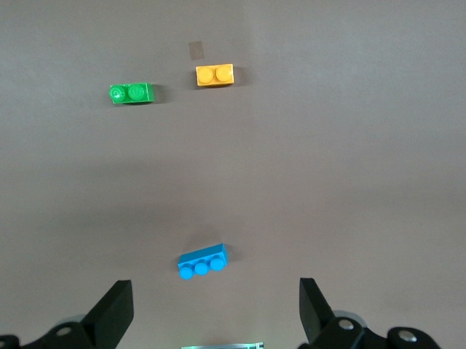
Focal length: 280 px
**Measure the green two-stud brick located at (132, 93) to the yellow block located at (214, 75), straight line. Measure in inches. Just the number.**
5.6

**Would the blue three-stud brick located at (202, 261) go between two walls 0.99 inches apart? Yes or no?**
No.

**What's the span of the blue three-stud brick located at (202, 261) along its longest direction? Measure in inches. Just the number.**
4.0

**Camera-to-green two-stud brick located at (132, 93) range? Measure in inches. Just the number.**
18.6

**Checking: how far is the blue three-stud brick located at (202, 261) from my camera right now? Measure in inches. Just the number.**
21.9

